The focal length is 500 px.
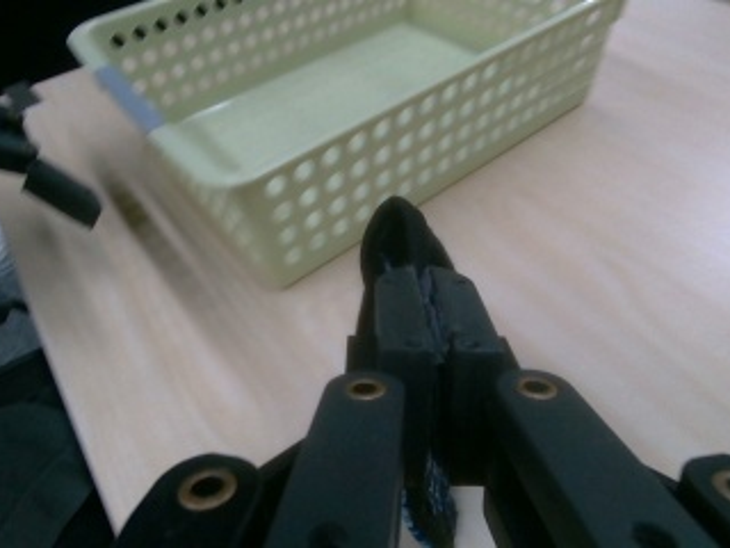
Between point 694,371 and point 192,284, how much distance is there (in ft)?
0.829

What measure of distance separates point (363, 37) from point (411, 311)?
408 mm

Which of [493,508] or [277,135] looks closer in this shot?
[493,508]

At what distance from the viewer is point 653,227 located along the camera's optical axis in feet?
0.896

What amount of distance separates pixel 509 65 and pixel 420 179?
76 millimetres

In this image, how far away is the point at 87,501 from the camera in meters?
0.289

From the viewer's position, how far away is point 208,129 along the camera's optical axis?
37.0 centimetres

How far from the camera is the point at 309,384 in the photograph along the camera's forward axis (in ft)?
0.759

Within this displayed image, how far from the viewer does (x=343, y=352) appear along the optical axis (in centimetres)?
24.0

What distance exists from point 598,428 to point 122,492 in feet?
0.686

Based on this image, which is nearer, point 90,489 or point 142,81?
point 90,489

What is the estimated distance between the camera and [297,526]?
4.7 centimetres

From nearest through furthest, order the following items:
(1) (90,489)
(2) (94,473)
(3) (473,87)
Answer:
(2) (94,473) → (3) (473,87) → (1) (90,489)

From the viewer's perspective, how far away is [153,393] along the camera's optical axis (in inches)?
9.27

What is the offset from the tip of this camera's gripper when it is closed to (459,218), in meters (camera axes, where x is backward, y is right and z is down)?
(-0.178, 0.045, -0.039)

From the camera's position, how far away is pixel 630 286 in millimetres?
250

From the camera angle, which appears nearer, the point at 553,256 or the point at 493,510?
the point at 493,510

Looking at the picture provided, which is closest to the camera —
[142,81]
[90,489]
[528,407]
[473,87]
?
[528,407]

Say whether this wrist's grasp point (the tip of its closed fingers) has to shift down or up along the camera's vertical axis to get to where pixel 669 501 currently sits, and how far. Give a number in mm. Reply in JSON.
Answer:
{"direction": "down", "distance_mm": 16}

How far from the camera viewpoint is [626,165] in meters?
0.307

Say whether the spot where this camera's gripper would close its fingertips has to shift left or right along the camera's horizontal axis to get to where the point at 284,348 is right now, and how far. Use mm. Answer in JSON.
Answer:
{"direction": "left", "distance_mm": 50}

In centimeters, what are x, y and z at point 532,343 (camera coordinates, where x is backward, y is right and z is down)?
(-23.4, 8.0, 3.3)

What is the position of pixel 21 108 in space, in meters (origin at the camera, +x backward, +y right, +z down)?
(-0.413, -0.285, -0.137)

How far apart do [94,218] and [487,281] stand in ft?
0.721

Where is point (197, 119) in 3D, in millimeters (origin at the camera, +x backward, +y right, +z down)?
(-378, -127, -117)

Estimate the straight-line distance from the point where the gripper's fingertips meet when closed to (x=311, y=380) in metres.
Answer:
0.132

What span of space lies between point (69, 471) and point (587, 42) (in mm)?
410
